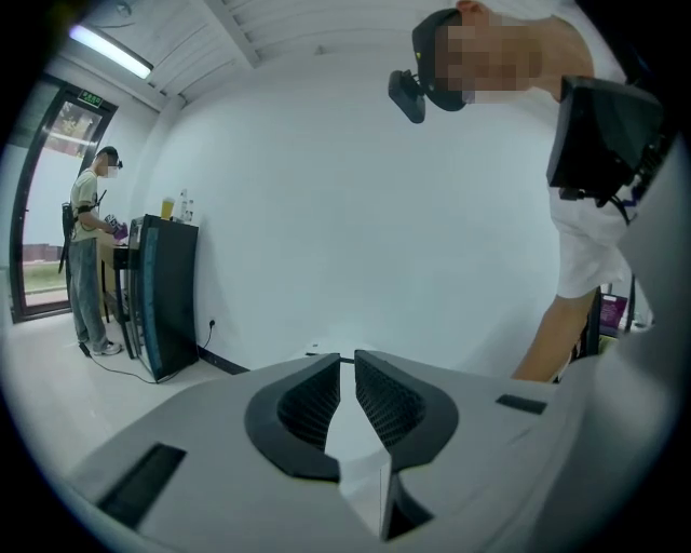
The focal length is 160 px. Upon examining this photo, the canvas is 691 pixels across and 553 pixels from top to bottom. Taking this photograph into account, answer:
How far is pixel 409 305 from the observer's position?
769mm

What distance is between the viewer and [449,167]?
0.699m

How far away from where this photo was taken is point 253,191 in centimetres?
86.0

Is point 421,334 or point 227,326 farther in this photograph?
point 227,326

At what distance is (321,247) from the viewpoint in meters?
0.820

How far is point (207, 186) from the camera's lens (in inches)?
35.66

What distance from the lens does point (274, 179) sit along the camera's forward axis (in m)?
0.840

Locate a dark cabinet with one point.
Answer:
(162, 291)

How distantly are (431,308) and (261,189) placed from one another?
1.154 m

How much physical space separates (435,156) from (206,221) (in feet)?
4.920

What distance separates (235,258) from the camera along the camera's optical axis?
0.893m

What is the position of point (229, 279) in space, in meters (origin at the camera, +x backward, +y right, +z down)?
(-0.905, -0.742, 0.036)

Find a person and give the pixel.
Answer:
[93, 254]

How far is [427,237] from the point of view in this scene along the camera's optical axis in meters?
0.741

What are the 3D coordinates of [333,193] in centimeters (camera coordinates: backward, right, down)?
(-79.8, -7.1, -41.4)

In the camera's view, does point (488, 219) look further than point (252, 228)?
No

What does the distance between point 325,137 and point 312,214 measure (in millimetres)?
487

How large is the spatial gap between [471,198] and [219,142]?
70.73 inches
